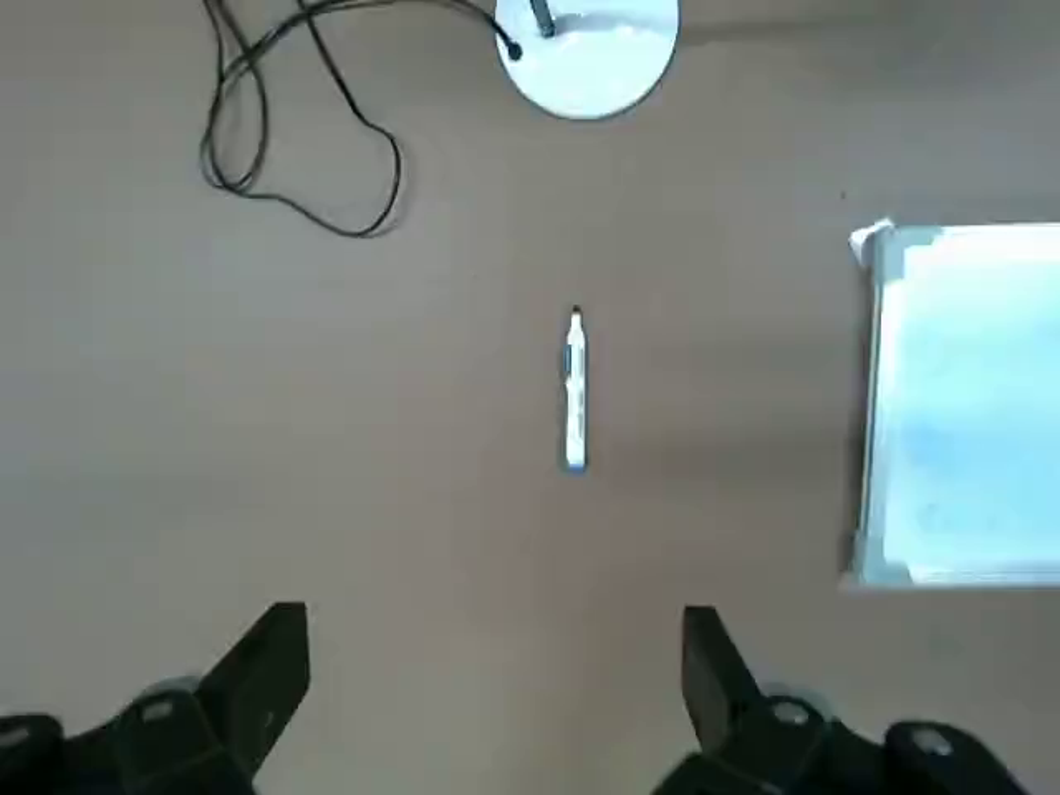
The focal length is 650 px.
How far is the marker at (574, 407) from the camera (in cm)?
54.3
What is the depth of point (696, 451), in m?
0.542
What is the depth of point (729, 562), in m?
0.555
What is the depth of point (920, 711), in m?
0.568
